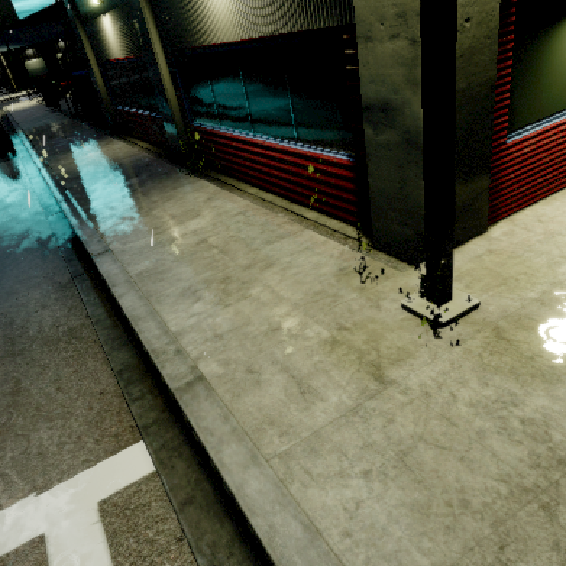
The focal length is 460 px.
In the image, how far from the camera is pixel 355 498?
303 cm

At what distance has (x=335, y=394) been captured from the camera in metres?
3.86

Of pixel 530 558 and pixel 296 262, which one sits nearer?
pixel 530 558

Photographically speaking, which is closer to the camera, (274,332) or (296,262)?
(274,332)

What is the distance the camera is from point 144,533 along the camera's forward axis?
10.9ft

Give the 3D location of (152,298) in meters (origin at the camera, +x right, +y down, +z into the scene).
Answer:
(-1.67, 0.21, 5.80)

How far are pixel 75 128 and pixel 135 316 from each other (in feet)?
62.3

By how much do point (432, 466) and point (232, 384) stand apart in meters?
1.81

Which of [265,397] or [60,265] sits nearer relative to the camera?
[265,397]

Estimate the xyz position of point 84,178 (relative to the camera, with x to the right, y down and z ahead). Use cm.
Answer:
(-532, -276, 1211)

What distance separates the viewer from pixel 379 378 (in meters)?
3.94

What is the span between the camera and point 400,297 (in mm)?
4905

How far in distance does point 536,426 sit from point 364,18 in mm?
4063

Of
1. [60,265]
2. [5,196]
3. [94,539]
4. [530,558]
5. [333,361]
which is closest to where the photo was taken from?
[530,558]

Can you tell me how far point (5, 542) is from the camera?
11.2 ft

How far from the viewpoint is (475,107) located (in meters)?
4.92

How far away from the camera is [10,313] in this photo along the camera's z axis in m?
6.73

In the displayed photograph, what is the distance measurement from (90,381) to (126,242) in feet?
10.6

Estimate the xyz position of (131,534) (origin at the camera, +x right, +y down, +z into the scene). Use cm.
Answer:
(-113, 187, 333)

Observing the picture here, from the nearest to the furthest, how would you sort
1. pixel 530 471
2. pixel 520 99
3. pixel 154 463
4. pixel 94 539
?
1. pixel 530 471
2. pixel 94 539
3. pixel 154 463
4. pixel 520 99

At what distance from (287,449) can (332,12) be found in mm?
4826

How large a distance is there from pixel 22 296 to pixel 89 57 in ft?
42.4

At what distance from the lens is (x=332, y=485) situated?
3134 mm
